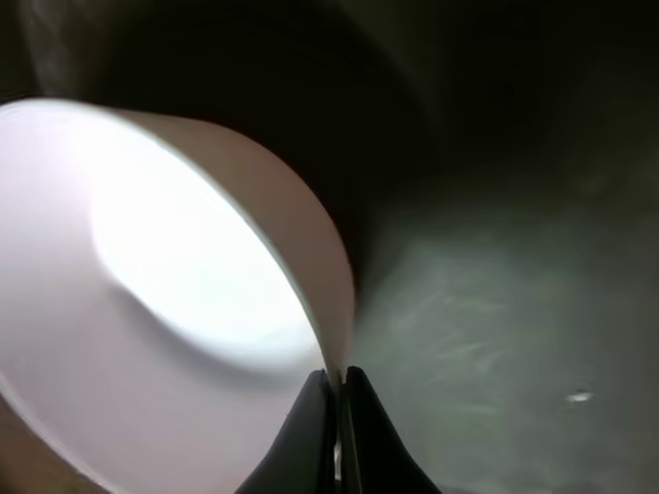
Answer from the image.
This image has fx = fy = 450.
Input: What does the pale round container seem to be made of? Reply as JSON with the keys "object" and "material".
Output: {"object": "pale round container", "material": "smooth plastic or ceramic"}
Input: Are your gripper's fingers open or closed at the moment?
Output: Closed, or very nearly so
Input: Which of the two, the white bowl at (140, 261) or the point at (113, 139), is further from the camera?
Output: the white bowl at (140, 261)
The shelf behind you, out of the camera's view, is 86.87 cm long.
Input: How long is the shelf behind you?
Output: The shelf behind me is 86.87 cm long.
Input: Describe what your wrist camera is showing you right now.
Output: A pale, round container like a bowl or cup fills the left side of the view, with its rim at the tips of my dark gripper fingers. Behind it is a dark grey-green surface, shadowed towards the top and with a small shiny spot at the right. The picture is rather blurry, and the inside of the container is brightly lit.
